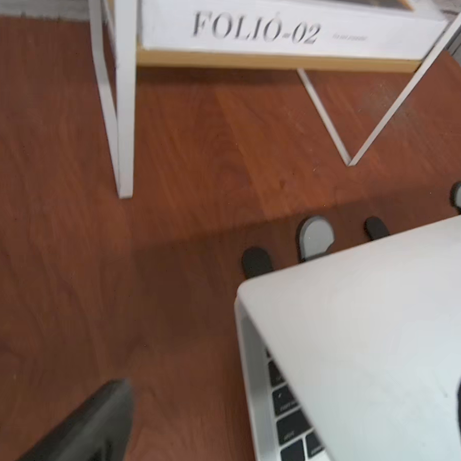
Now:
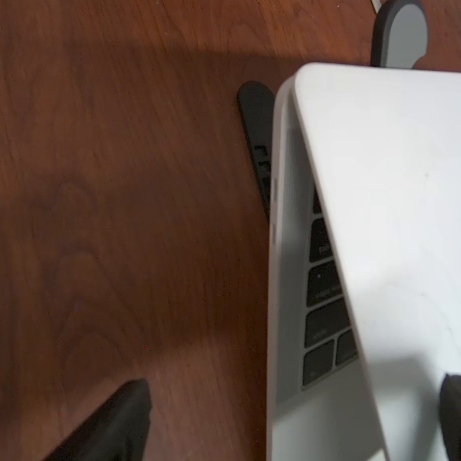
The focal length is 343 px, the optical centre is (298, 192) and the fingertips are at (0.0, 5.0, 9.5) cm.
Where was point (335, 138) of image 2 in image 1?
[272, 315]
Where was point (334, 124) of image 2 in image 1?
[270, 308]
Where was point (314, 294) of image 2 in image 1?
[279, 407]
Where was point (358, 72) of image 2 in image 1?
[283, 272]
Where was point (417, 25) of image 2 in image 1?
[322, 230]
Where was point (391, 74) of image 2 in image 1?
[309, 264]
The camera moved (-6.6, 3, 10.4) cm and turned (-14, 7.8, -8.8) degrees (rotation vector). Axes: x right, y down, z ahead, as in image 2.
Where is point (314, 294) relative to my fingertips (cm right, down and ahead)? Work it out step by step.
Match in image 1: (279, 407)
Lens distortion: small
With the camera's turn undone = (279, 407) rotated by (14, -7.8, 8.8) degrees = (212, 299)
Shift in x = 212 - 314 = -102 px
Pixels from centre = 212 - 298 = -86 px
Depth = (focal length × move right - pixels from centre × move ahead) / shift = (343 × (-6.6) - (-86) × 10.4) / (-102) = (-2263.8 - (-894.4)) / (-102) = -1369.4 / (-102) = 13.4 cm
Right of the camera ≈ 0.6 cm
Down from the camera ≈ 3.7 cm
From the fingertips = (right, down, depth) - fingertips = (0.6, 3.7, 13.4) - (0.0, 5.0, 9.5) = (0.6, -1.3, 3.9) cm
Would the fingertips close on that exact spot? no
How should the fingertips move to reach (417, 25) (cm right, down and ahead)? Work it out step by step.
Match in image 1: (322, 230)
Lens distortion: small
With the camera's turn undone = (322, 230) rotated by (14, -7.8, 8.8) degrees = (276, 146)
Shift in x = 276 - 417 = -141 px
Pixels from centre = 276 - 298 = -22 px
Depth = (focal length × move right - pixels from centre × move ahead) / shift = (343 × (-6.6) - (-22) × 10.4) / (-141) = (-2263.8 - (-228.8)) / (-141) = -2035 / (-141) = 14.4 cm
Right of the camera ≈ 5.0 cm
Down from the camera ≈ -6.6 cm
From the fingertips = (right, down, depth) - fingertips = (5.0, -6.6, 14.4) - (0.0, 5.0, 9.5) = (5.0, -11.6, 4.9) cm
Would the fingertips close on that exact spot? no
